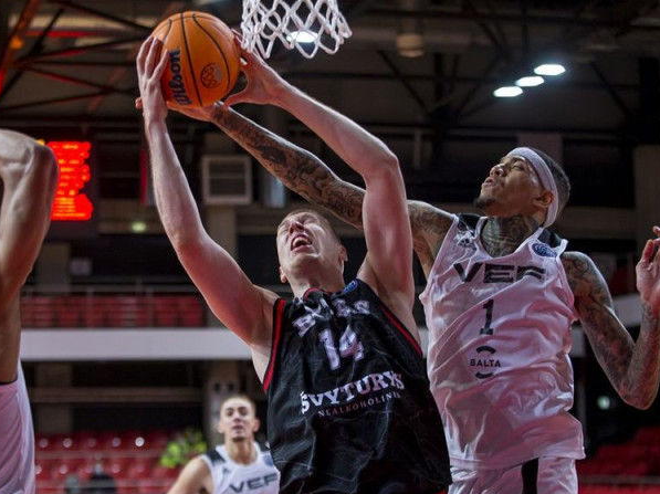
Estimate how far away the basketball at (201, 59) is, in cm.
360.4
